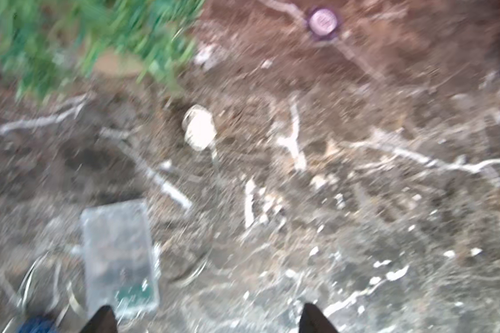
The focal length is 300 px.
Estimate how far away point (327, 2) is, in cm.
33.7
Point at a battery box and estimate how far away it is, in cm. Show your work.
Location: (119, 256)
Edge pixels: (84, 263), (157, 256)
Apparent size = √((157 − 84)² + (263 − 256)²) = 73 px
True size ≈ 5.6 cm
Depth = focal length × true size / apparent size = 300 × 5.6 / 73 = 23.0 cm
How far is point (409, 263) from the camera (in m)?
0.27
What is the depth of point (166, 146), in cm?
27.7
